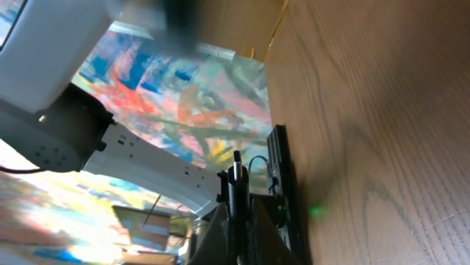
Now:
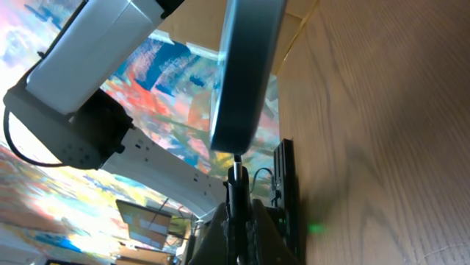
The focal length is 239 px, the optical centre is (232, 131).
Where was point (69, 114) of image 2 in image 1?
[38, 112]
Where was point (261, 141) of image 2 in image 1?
[255, 132]
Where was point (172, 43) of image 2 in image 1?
[152, 38]
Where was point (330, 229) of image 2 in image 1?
[332, 210]
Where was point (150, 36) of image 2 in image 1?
[129, 32]
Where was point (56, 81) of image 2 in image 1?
[16, 75]
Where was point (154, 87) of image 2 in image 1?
[139, 85]
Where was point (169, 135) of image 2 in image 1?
[160, 135]
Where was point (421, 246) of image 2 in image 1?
[428, 216]
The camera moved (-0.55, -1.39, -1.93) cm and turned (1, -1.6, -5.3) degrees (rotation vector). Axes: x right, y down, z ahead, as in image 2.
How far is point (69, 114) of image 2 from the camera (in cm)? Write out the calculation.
Match in image 1: (38, 112)
Lens distortion: small
Without the rotation = (38, 112) rotated by (-1, 1.6, 5.3) degrees = (51, 99)
Shift in x = 51 - 69 = -18 px
Pixels from centre = 51 - 232 = -181 px
Depth = (focal length * move right - pixels from centre * move ahead) / shift = (239 * (-0.55) - (-181) * (-1.93)) / (-18) = (-131.45 - 349.33) / (-18) = -480.78 / (-18) = 26.7 cm
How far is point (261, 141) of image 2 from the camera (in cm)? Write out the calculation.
Match in image 1: (255, 132)
Lens distortion: small
Without the rotation = (255, 132) rotated by (-1, 1.6, 5.3) degrees = (261, 139)
Shift in y = 139 - 141 = -2 px, too small to triangulate
Depth ~ 118.6 cm
